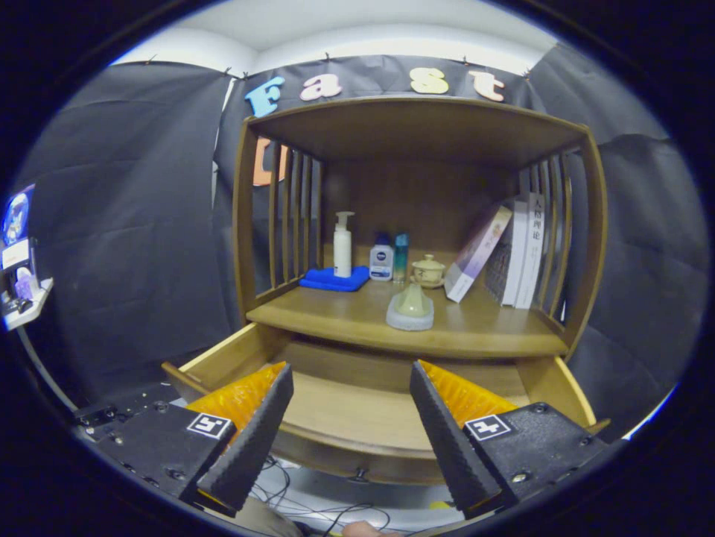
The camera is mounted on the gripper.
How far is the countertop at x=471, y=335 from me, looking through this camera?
~12.5 inches.
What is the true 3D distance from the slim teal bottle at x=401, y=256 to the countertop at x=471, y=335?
~12.5 inches.
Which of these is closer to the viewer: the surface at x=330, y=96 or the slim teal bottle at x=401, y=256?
The slim teal bottle at x=401, y=256.
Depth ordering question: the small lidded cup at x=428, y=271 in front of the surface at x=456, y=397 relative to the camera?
No.
